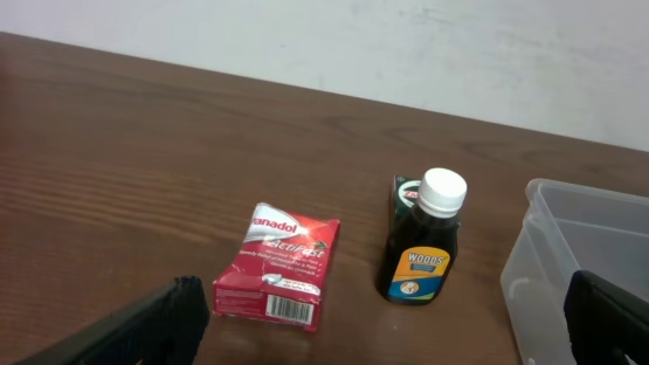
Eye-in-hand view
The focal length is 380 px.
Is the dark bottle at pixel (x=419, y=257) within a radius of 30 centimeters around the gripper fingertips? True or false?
true

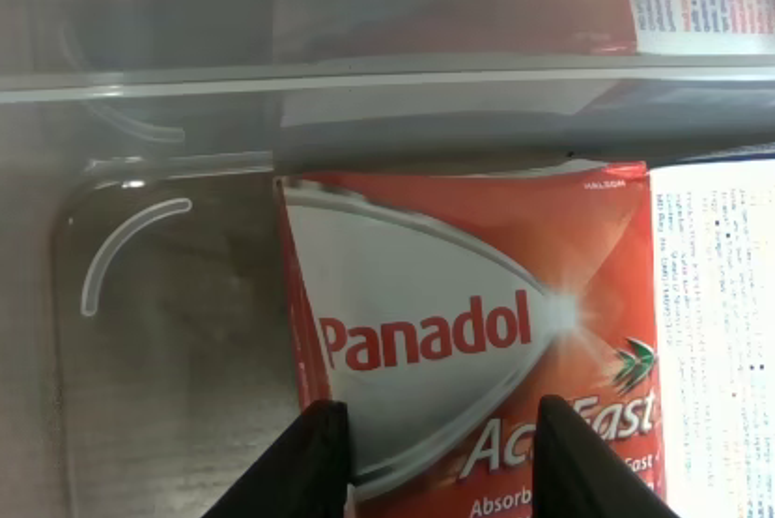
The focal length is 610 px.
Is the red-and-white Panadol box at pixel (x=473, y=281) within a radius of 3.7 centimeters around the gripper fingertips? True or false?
true

